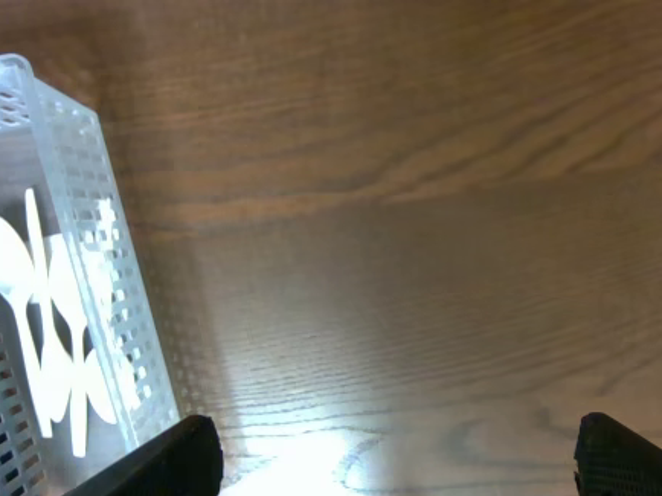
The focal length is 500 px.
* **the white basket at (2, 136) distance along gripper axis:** 28 centimetres.
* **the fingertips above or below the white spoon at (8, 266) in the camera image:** Below.
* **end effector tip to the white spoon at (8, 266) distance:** 37 centimetres.
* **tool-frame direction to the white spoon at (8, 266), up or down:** Down.
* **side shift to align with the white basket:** Left: 28 centimetres.
